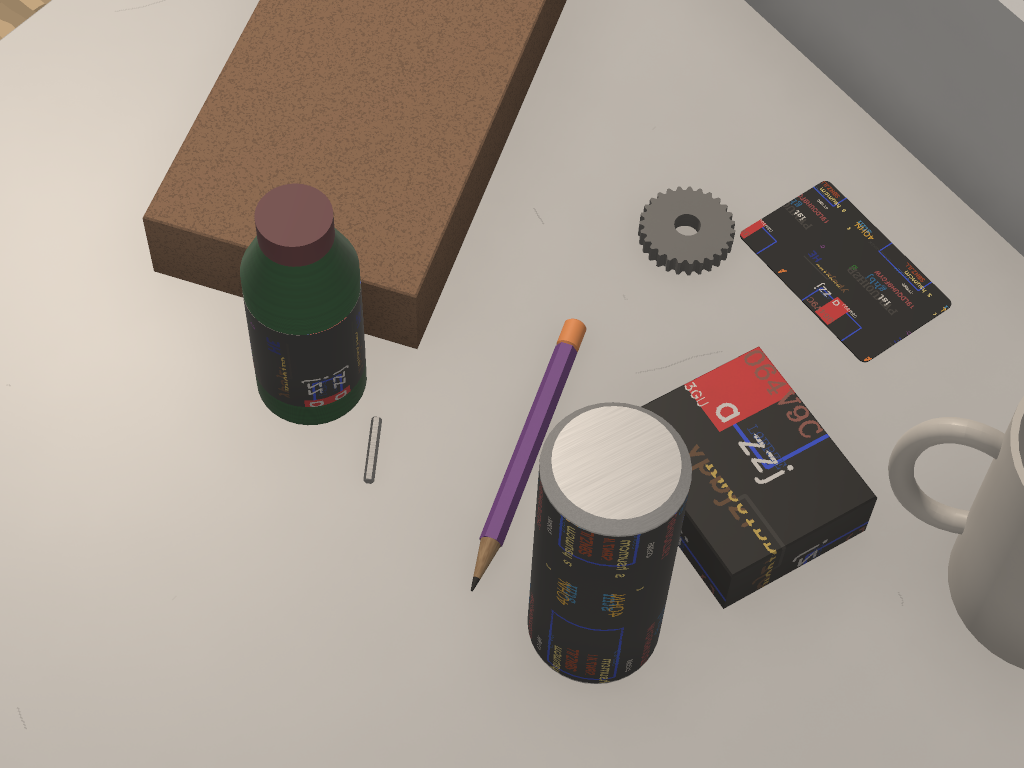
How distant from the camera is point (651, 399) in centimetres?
86.7

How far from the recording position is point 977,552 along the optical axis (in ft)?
2.566

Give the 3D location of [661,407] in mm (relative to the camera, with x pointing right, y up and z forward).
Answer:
(62, -10, 830)

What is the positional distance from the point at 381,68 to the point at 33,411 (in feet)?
0.712

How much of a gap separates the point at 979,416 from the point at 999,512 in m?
0.122

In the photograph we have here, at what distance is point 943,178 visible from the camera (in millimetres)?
931

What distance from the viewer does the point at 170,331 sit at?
87.9 centimetres

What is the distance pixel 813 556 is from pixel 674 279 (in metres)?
0.148

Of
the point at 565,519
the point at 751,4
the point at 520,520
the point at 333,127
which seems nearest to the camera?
the point at 565,519

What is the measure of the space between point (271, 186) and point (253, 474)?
0.414 ft

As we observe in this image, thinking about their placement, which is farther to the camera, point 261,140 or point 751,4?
point 751,4

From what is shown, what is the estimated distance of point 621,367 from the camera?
0.875m

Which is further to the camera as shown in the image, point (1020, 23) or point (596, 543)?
point (1020, 23)

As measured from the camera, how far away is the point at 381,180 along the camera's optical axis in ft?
2.867

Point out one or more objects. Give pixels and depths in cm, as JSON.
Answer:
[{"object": "gear", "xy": [682, 246], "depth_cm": 89.9}]

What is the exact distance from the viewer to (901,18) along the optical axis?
0.893 m

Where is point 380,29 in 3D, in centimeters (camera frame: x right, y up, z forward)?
(-6.0, 16.2, 91.9)

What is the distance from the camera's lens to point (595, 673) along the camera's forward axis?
2.571 ft
